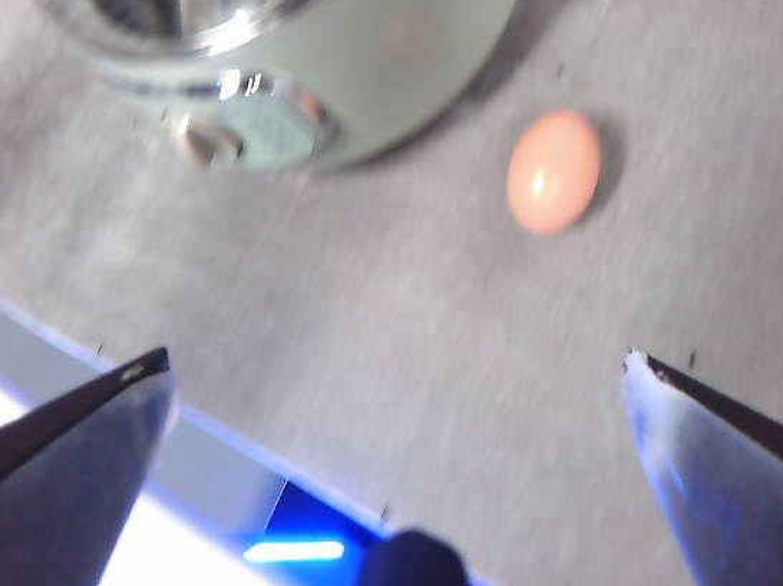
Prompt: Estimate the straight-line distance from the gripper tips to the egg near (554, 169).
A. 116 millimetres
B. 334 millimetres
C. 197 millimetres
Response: C

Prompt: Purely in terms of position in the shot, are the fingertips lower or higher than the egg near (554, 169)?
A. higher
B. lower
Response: B

